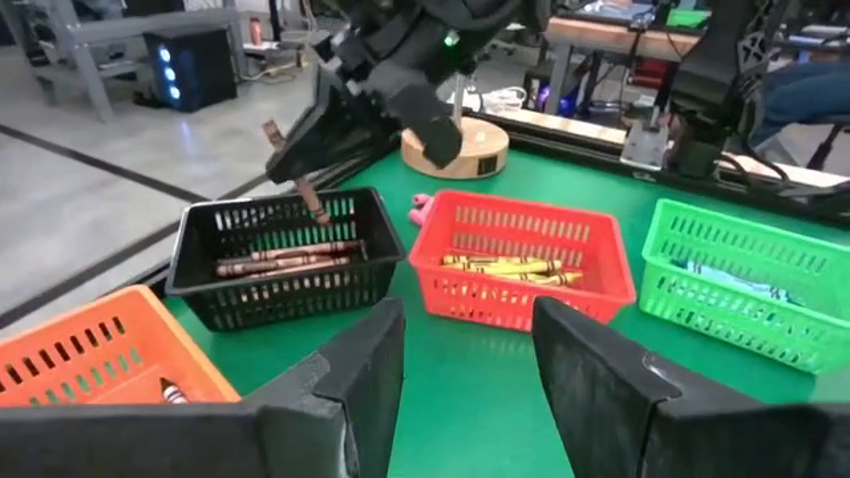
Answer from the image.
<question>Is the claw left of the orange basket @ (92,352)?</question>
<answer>No</answer>
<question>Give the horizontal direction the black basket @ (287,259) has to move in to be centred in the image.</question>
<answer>Right</answer>
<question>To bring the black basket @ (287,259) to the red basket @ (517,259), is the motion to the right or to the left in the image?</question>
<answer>Right</answer>
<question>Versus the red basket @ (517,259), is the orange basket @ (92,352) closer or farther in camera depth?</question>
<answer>Closer</answer>
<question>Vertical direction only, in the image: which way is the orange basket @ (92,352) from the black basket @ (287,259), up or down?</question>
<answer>Down</answer>
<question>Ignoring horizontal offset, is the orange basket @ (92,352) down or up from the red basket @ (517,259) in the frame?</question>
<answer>Down</answer>
